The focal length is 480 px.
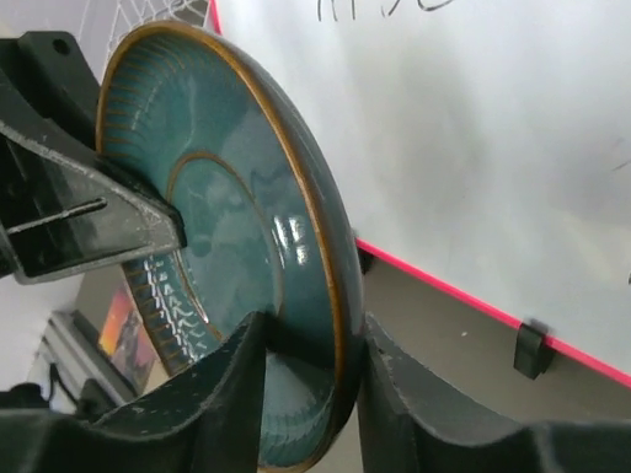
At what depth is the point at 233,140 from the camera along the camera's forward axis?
5.48 inches

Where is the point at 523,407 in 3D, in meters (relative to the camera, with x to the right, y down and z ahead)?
(0.118, 0.097, 0.265)

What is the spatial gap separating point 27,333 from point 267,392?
0.763 m

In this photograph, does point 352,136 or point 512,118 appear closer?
point 512,118

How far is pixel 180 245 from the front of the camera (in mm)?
176

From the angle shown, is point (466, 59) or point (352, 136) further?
point (352, 136)

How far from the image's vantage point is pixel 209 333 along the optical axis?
18.5 cm

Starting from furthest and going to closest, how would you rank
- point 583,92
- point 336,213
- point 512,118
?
point 512,118
point 583,92
point 336,213

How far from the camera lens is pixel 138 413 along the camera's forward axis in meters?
0.073

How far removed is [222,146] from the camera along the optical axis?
145 millimetres

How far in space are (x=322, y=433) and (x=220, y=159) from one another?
3.32 inches

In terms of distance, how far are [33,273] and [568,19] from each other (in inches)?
9.14

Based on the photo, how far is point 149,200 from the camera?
17.6 cm

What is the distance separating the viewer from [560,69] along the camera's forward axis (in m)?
0.186

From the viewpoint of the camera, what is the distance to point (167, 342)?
200 millimetres

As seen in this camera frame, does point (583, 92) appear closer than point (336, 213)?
No

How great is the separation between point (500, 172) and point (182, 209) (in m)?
0.146

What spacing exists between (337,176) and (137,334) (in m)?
0.321

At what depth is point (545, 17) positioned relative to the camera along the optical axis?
0.603ft

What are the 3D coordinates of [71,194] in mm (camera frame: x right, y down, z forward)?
(-96, -16, 191)

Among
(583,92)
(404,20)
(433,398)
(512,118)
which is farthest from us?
(404,20)

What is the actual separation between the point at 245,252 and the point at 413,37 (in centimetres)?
15.0

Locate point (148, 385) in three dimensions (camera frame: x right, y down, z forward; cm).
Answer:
(-16.8, 15.0, 48.1)
